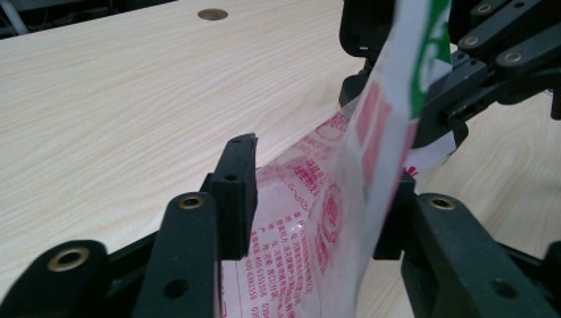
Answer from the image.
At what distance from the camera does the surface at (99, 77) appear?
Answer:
About 32.9 centimeters from the camera.
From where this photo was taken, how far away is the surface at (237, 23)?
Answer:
It's roughly 45.7 centimeters from the lens.
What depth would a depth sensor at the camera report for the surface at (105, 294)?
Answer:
The camera is 6.1 centimeters from the surface at (105, 294).
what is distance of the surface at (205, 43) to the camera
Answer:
The camera is 40.4 centimeters from the surface at (205, 43).
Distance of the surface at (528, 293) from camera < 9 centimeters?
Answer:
yes
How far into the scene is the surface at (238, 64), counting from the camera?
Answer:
Looks like 37.2 centimeters.
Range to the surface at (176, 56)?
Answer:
It's about 37.4 centimeters away.
